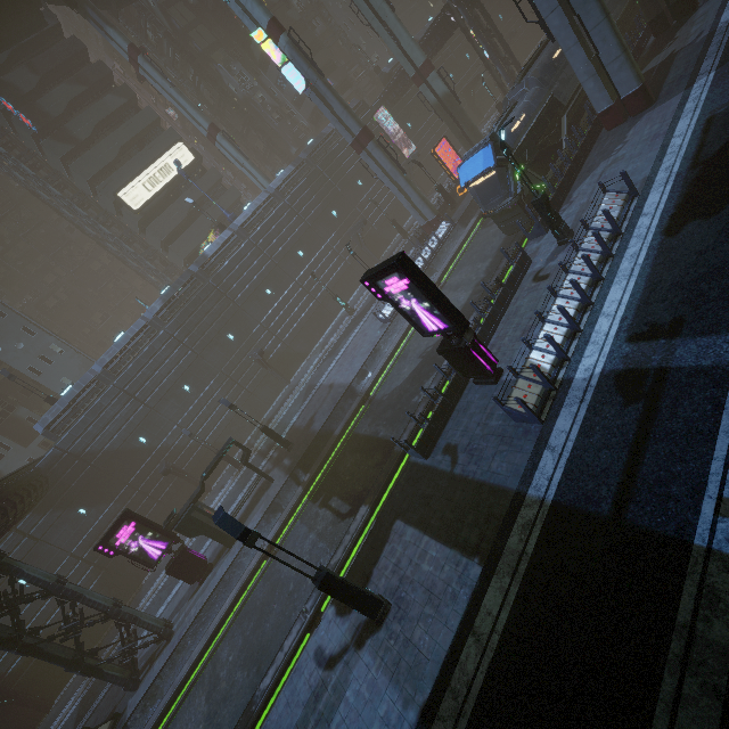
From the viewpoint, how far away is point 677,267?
10883 mm

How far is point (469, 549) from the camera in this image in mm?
9945

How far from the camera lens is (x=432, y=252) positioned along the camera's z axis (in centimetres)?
2889

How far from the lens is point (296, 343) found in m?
38.3

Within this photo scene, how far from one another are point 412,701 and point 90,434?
1232 inches

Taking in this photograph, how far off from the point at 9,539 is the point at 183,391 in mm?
15526

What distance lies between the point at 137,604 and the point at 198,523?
13890 millimetres

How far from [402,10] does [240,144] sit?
36.9 m

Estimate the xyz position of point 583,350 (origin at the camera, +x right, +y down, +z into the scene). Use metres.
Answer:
(6.90, -0.45, 11.48)

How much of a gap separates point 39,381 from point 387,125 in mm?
49618

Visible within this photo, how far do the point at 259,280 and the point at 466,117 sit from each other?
25058 mm

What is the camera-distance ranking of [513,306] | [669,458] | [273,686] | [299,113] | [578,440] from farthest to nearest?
[299,113] → [513,306] → [273,686] → [578,440] → [669,458]

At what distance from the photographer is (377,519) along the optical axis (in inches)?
533

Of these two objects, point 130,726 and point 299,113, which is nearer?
point 130,726

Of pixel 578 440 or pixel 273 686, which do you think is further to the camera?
pixel 273 686

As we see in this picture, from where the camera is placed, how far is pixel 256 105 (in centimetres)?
4894

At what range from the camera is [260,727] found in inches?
493

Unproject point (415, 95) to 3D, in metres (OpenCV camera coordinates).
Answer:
(6.65, -35.36, 47.84)

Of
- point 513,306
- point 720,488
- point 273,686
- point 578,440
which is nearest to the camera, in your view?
point 720,488

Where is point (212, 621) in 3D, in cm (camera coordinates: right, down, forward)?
(-770, 1301, 1847)

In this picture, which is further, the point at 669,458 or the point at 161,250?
the point at 161,250

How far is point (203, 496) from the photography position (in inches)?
1308

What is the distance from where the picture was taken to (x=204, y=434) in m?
33.4
